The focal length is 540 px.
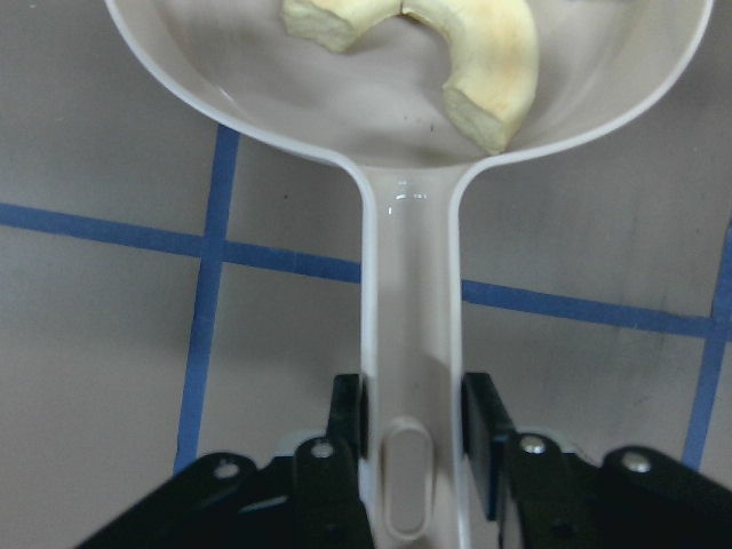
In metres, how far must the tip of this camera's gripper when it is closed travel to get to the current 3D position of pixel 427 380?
0.009

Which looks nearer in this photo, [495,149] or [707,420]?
[495,149]

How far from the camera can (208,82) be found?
218 millimetres

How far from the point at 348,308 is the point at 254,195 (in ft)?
0.215

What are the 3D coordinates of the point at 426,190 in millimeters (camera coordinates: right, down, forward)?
(16, -26, 169)

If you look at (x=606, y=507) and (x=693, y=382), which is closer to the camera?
(x=606, y=507)

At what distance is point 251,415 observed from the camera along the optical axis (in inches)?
9.69

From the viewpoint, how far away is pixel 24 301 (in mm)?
239

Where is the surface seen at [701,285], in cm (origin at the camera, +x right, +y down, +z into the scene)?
(15.1, 0.5, 24.7)

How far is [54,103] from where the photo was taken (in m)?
0.233

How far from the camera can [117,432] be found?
245 mm

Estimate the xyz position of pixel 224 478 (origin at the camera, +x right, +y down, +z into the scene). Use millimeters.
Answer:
(-28, 38, 100)

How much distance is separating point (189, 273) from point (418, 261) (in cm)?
12.1

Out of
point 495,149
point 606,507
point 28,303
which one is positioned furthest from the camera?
point 28,303

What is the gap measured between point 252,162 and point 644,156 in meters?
0.176

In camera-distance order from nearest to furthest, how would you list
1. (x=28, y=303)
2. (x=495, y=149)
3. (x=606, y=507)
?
(x=606, y=507), (x=495, y=149), (x=28, y=303)

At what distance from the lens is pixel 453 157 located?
0.225 m

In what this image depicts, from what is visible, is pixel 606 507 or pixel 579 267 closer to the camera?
pixel 606 507

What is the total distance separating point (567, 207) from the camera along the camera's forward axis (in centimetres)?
24.2

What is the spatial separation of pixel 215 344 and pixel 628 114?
191 mm

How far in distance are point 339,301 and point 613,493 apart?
15.7 cm

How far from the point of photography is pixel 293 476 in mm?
102

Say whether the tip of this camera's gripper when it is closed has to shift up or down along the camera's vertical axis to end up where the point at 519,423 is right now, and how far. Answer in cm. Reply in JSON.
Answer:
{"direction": "down", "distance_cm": 3.2}

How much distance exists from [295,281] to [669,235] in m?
0.172

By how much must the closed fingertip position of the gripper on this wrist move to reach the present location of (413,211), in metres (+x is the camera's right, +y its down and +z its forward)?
(0.001, -0.058, 0.010)

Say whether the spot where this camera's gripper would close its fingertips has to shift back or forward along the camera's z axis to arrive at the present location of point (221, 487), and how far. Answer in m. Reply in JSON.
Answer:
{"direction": "back", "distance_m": 0.062}

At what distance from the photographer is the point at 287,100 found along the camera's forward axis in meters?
0.225
